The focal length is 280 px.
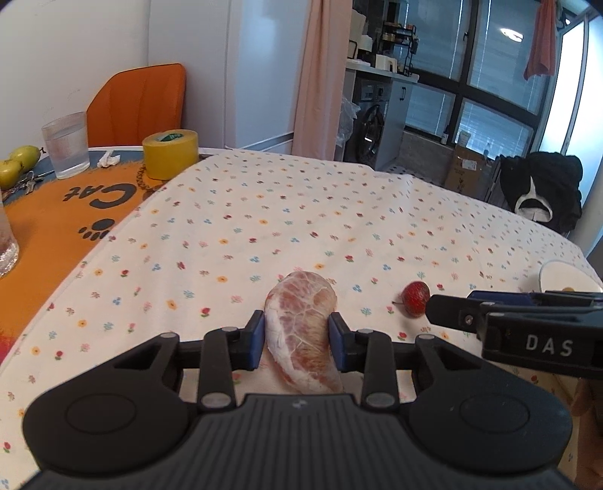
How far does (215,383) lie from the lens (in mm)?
66

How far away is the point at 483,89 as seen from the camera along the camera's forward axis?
181.0cm

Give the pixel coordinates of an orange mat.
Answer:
(49,222)

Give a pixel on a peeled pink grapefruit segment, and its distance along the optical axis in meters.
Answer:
(302,332), 0.137 meters

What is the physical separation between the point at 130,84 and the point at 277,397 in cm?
113.6

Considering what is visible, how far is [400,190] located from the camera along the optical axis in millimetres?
349

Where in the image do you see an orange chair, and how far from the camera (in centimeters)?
(140, 102), 77.0 centimeters

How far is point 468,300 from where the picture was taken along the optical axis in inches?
5.17

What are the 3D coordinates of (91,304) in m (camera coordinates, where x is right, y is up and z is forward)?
(-0.157, -0.040, 0.167)

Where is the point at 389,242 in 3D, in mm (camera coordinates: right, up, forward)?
(90, 9, 269)

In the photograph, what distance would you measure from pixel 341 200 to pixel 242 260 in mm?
156

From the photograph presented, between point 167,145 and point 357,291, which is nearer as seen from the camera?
point 357,291

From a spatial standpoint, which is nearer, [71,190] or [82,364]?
[82,364]

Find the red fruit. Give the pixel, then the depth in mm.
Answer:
[415, 303], 190 mm

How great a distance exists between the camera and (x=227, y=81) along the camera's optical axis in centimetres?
72.1

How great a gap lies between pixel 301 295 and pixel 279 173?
253mm

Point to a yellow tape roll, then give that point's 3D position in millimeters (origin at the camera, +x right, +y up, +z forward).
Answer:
[170,153], at (-167, 128, 323)

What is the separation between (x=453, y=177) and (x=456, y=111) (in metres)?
0.704

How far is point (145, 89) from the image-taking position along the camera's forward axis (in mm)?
757

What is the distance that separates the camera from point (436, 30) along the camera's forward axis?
1.776m

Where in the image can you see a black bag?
(543, 192)

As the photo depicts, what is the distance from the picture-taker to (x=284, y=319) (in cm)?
14.1

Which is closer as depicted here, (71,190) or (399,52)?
(71,190)
